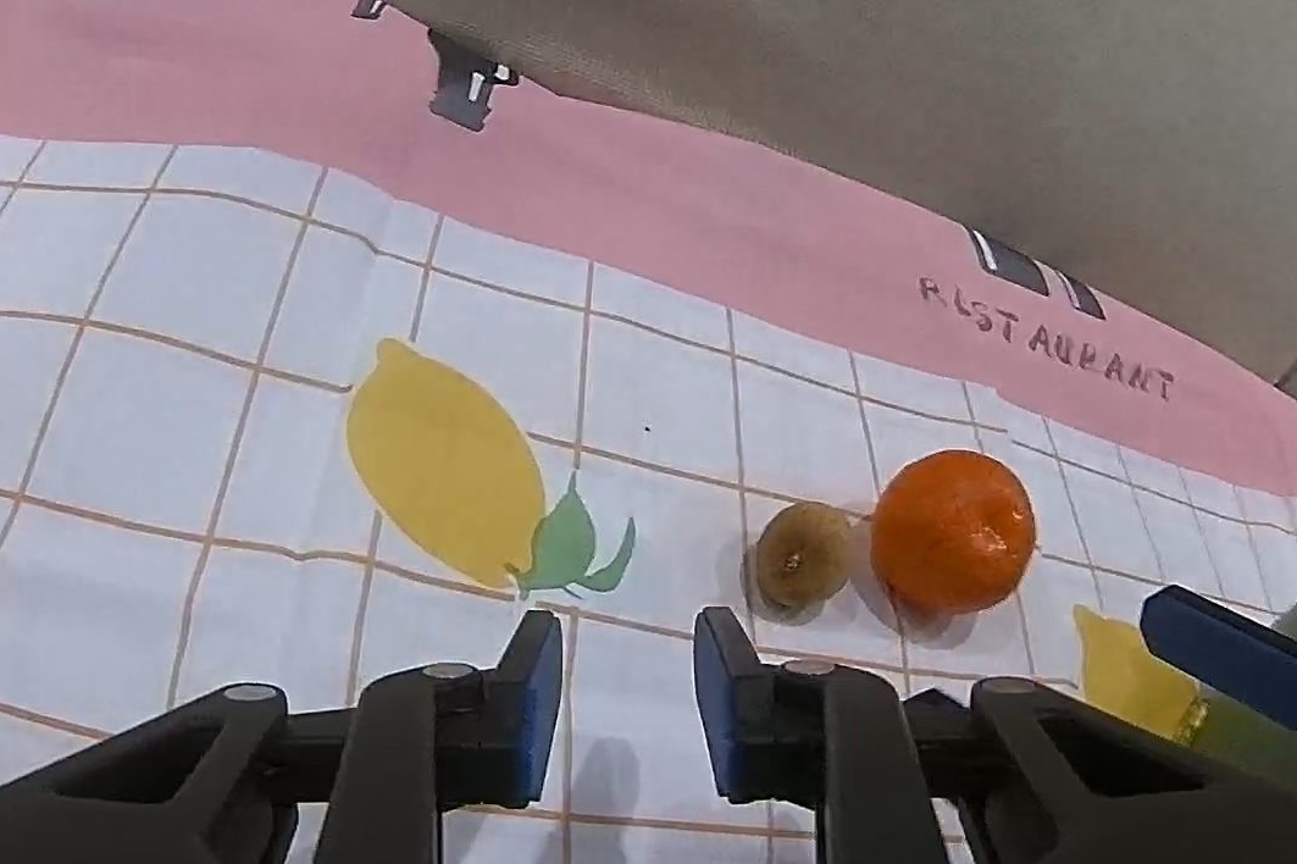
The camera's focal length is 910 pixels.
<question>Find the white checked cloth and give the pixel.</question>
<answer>column 83, row 454</answer>
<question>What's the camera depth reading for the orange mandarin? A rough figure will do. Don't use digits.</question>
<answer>Twenty-three centimetres.</answer>
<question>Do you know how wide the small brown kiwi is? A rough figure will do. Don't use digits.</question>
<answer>Three centimetres.</answer>
